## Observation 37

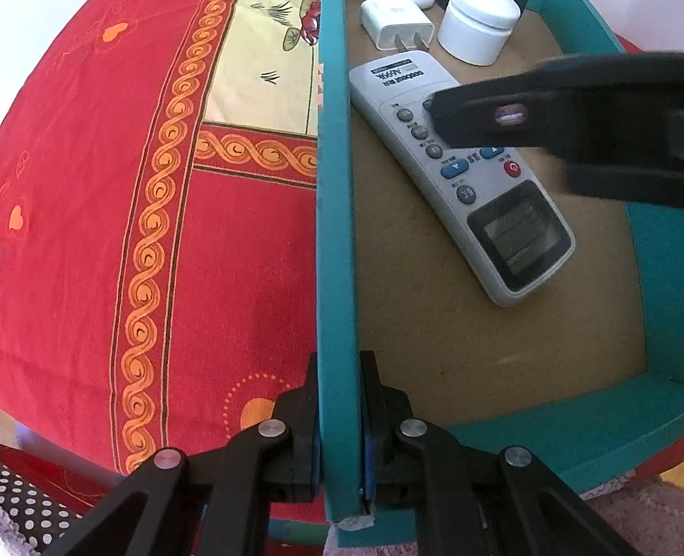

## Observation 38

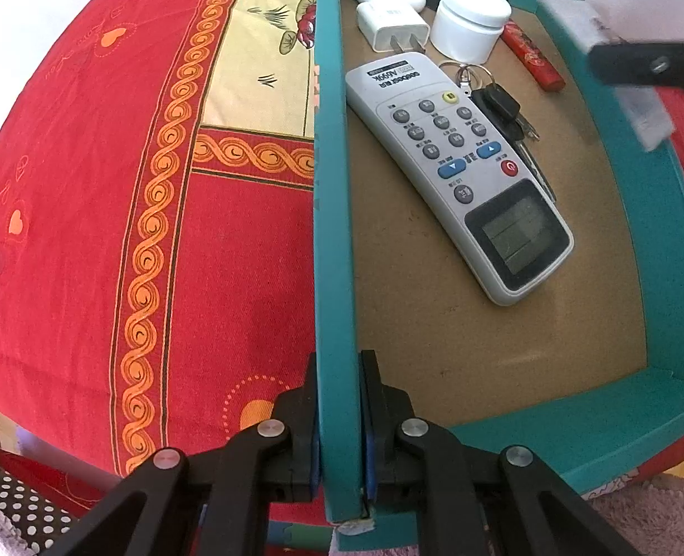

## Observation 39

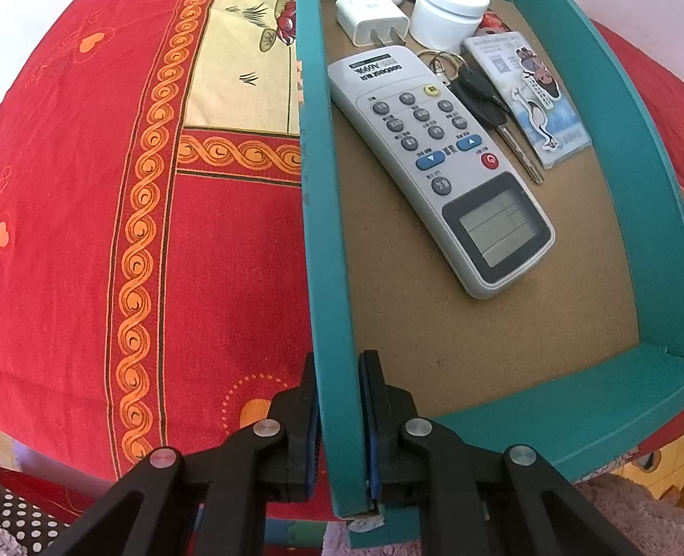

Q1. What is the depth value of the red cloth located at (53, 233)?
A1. I'd say 149 millimetres.

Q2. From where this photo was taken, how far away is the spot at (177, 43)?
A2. Approximately 178 millimetres.

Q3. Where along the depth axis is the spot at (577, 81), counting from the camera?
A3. The depth is 168 millimetres.

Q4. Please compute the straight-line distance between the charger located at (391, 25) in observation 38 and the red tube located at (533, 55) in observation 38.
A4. Best guess: 107 millimetres.

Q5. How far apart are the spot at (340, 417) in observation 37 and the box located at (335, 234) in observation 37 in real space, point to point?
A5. approx 50 millimetres

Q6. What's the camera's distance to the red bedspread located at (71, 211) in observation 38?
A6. Approximately 158 millimetres.

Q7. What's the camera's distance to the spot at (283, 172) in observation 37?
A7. Close to 170 millimetres.

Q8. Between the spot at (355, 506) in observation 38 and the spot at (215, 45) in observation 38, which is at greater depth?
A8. The spot at (215, 45) in observation 38, it's more distant.

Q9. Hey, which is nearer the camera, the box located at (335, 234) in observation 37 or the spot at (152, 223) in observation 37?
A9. The box located at (335, 234) in observation 37 sits closer.

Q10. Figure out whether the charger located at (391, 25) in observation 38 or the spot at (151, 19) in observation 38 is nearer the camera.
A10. The charger located at (391, 25) in observation 38, it seems.

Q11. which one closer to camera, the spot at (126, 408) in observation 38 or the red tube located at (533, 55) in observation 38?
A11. That would be the spot at (126, 408) in observation 38.

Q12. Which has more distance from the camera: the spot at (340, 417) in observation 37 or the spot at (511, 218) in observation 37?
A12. The spot at (511, 218) in observation 37 is further away.

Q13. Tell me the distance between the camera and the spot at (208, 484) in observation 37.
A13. Looks like 64 millimetres.

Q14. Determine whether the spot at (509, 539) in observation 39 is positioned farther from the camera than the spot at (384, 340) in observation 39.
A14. No

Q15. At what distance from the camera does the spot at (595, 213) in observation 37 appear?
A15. Depth: 187 millimetres.

